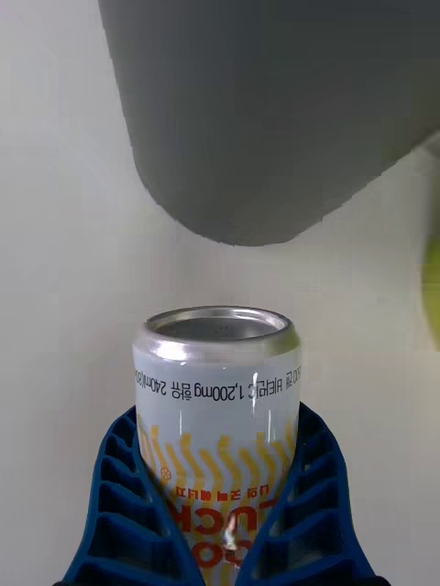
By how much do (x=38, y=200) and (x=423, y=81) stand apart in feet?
0.716

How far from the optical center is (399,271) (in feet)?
0.874

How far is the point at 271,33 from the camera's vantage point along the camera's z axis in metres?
0.092

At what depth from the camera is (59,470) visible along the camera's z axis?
19.5cm

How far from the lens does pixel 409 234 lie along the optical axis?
27.6cm

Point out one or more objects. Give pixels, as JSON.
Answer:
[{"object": "can", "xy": [220, 403]}]

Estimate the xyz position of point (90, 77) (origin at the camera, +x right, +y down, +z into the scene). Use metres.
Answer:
(-0.095, -0.160, 0.262)

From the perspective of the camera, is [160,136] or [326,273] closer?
[160,136]

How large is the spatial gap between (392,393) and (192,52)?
0.231 meters

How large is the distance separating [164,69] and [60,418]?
18.2cm

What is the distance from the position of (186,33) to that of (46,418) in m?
0.196

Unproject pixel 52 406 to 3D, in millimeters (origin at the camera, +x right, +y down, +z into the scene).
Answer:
(-94, 64, 203)

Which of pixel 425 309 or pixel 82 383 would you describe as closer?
pixel 82 383

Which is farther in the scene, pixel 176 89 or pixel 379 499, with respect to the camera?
pixel 379 499

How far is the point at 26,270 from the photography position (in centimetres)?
21.9

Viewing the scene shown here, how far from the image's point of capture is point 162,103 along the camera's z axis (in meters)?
0.143

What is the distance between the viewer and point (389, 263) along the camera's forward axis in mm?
267

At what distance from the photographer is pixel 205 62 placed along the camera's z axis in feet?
0.361
